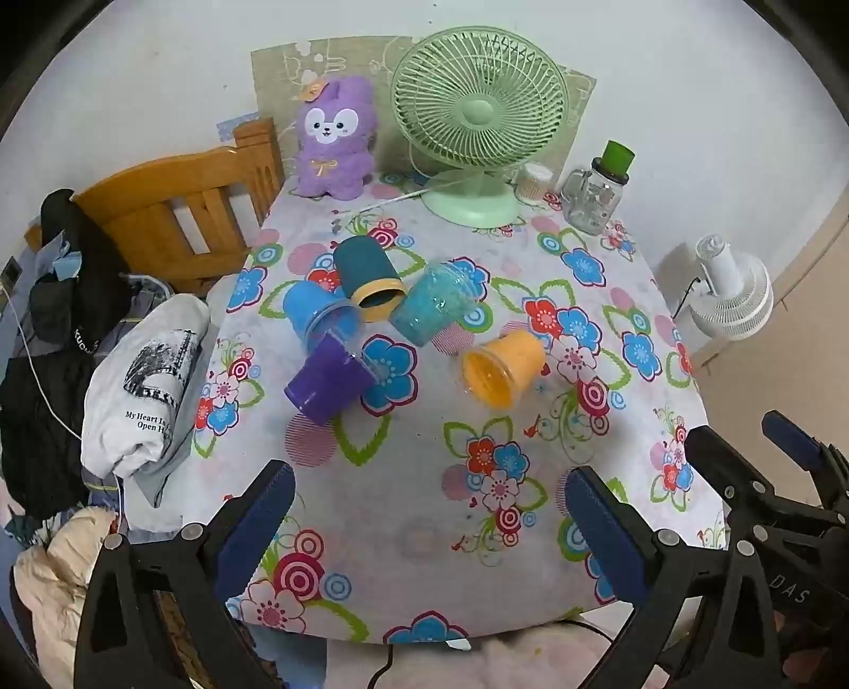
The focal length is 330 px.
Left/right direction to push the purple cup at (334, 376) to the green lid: right.
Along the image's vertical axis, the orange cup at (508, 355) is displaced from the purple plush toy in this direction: down.
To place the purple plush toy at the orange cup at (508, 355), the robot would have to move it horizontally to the right in the image.
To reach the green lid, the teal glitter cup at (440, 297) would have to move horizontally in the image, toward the right.
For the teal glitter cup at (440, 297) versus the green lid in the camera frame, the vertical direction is down.
